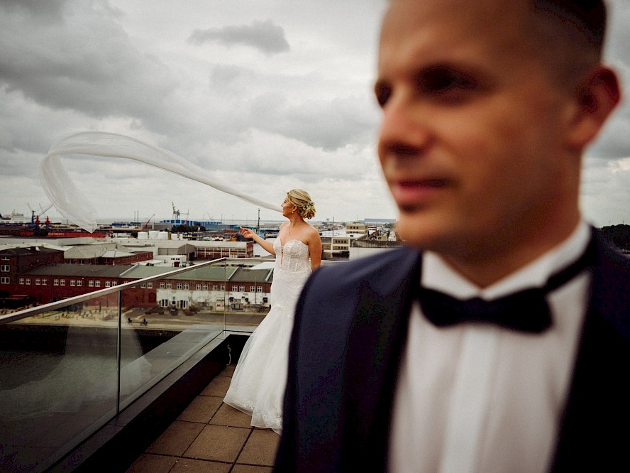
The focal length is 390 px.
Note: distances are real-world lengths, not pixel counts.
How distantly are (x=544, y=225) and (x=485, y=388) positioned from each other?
205 mm

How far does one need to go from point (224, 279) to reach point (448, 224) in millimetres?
5289

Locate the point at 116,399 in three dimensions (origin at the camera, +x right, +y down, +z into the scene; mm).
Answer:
(-1606, 1321, 3196)

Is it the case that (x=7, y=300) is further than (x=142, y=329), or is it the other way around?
(x=7, y=300)

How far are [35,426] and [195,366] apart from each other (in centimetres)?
173

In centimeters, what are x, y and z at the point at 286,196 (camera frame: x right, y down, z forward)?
(-28, -38, 376)

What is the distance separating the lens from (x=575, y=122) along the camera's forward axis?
40 centimetres

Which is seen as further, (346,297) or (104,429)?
(104,429)

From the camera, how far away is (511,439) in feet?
1.47

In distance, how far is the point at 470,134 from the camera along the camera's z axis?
0.37 m

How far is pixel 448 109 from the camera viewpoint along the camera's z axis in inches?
15.1

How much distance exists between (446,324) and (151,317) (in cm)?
391

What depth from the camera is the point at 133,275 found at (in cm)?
409

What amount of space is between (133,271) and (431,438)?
4481 mm

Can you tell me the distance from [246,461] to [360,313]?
124 inches

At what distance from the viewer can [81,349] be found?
295 cm

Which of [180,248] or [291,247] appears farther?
[180,248]

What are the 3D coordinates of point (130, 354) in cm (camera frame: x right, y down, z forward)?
(-161, 103, 343)

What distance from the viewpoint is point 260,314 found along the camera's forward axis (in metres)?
4.98

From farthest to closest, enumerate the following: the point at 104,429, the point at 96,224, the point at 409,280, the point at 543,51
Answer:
the point at 104,429, the point at 96,224, the point at 409,280, the point at 543,51

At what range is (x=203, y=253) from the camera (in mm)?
21357

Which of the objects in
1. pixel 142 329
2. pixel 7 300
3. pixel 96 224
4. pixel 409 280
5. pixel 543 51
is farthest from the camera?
pixel 7 300

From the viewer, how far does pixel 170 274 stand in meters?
4.18
